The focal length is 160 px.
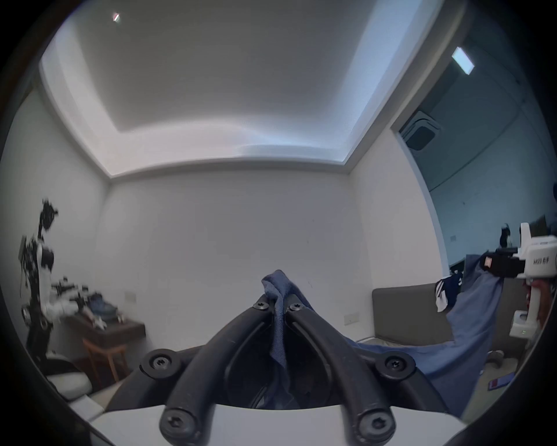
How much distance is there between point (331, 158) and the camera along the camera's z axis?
1.782m

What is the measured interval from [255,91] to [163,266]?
1798 millimetres

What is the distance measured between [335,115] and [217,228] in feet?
5.360

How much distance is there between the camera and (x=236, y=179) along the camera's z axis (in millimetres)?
1673

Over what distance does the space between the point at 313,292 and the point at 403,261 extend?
82.4cm

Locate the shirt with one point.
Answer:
(278, 290)

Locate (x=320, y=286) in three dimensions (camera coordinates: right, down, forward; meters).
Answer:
(0.381, 0.573, 1.406)

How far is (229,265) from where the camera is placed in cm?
137.8

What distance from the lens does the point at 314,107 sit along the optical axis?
4.327 feet

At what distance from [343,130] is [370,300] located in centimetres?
184.8

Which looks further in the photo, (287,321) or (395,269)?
(395,269)

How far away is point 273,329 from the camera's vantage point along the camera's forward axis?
8.7 centimetres

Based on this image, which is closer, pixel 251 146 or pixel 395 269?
pixel 395 269

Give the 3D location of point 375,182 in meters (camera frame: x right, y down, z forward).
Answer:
(0.952, -0.404, 1.420)

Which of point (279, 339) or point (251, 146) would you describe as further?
point (251, 146)

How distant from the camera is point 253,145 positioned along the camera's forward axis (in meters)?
1.707

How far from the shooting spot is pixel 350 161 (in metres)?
1.669

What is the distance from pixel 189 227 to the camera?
4.729 feet

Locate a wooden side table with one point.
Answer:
(106, 328)
